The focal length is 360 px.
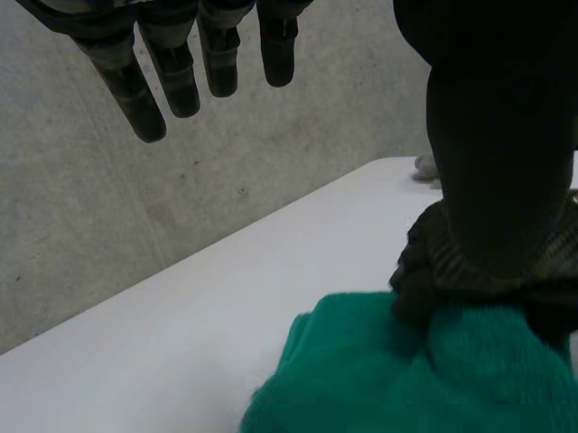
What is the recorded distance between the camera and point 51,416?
37.9 centimetres

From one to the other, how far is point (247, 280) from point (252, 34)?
52.2 cm

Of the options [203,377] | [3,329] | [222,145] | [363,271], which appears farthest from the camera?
[222,145]

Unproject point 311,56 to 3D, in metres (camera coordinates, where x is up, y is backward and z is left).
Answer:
(0.387, -0.836, -0.050)

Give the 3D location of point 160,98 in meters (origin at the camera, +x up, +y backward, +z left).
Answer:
(0.221, -0.643, 0.236)

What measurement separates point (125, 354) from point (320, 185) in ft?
1.951

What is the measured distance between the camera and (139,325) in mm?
507

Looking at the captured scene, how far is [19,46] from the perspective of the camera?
0.520m

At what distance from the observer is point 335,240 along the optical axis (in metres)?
0.583

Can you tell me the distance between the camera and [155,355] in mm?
427

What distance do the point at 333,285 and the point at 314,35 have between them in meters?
0.642

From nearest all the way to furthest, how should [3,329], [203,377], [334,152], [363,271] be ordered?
[203,377], [363,271], [3,329], [334,152]

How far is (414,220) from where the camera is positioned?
56.5 centimetres

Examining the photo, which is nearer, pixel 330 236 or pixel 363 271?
pixel 363 271

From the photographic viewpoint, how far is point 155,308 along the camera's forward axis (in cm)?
54.1

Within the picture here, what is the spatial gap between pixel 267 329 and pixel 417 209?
0.338m

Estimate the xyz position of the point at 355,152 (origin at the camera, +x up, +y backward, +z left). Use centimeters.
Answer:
(18.4, -96.2, -17.7)

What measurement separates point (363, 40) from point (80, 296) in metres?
0.882

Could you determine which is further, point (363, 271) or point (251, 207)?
point (251, 207)

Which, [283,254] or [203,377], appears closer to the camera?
[203,377]

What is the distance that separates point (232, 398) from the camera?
0.330 metres

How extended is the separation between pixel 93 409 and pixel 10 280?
0.308 meters

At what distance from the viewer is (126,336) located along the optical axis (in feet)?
1.611
